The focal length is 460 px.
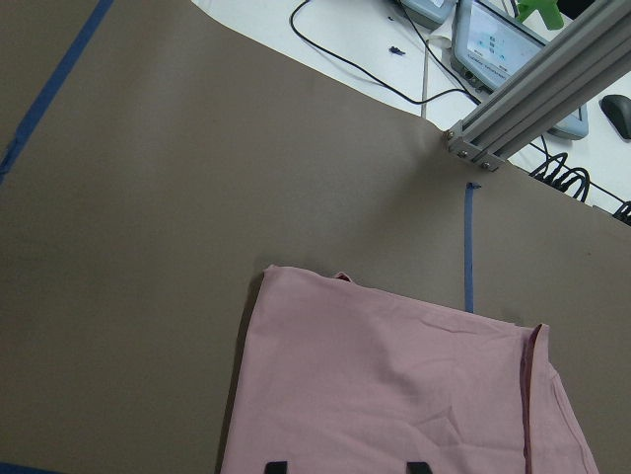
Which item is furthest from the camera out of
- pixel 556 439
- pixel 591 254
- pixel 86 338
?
pixel 591 254

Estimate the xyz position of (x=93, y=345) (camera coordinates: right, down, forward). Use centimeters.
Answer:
(-14.1, 6.7, 29.0)

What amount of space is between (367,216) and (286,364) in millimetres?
163

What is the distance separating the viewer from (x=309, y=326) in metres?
0.357

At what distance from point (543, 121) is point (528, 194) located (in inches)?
4.66

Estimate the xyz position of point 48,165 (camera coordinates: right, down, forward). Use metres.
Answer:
(-0.189, -0.053, 0.324)

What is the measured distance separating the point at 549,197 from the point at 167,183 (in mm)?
457

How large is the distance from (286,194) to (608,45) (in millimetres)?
290

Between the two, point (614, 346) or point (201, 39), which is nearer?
point (201, 39)

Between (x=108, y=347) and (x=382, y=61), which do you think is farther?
(x=382, y=61)

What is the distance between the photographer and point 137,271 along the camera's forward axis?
32.1 cm

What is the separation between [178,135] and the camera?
379 millimetres

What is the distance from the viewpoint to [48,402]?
268mm

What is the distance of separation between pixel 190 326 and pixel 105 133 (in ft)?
0.535

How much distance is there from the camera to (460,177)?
511 millimetres

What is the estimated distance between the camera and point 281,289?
35.9 centimetres

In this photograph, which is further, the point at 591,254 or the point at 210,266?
the point at 591,254

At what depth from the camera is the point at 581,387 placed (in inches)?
17.99

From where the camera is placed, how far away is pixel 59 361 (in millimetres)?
278

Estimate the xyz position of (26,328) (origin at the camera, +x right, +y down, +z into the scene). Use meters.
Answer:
(-0.176, 0.054, 0.278)

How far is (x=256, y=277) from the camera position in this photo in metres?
0.357

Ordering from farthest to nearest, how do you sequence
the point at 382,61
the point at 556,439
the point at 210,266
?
the point at 382,61, the point at 556,439, the point at 210,266

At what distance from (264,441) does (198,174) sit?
209mm
